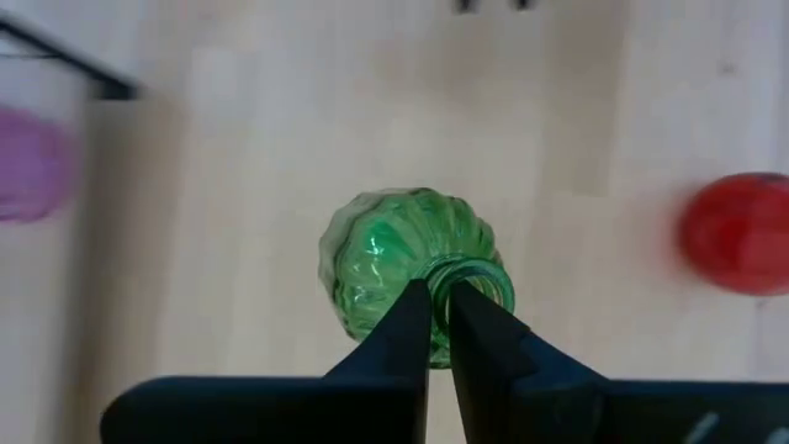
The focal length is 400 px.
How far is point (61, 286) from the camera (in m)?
0.238
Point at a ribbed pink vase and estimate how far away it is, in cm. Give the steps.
Location: (37, 153)
Edges: (37, 117), (37, 218)
Apparent size = 218 - 117 = 101 px
Real size ~ 5.7 cm
Distance from the camera = focal length * real size / apparent size = 400 * 5.7 / 101 = 22.6 cm
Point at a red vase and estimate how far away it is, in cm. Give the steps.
Location: (732, 233)
Edges: (733, 175), (733, 289)
Apparent size = 289 - 175 = 114 px
Real size ~ 6.8 cm
Distance from the camera = focal length * real size / apparent size = 400 * 6.8 / 114 = 23.9 cm
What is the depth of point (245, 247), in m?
0.272
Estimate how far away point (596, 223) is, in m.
0.255
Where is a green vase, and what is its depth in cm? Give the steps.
Location: (407, 234)
Edges: (346, 329), (475, 216)
Apparent size = sqrt((475 - 346)**2 + (329 - 216)**2) = 171 px
Real size ~ 5.2 cm
Distance from the camera = focal length * real size / apparent size = 400 * 5.2 / 171 = 12.2 cm
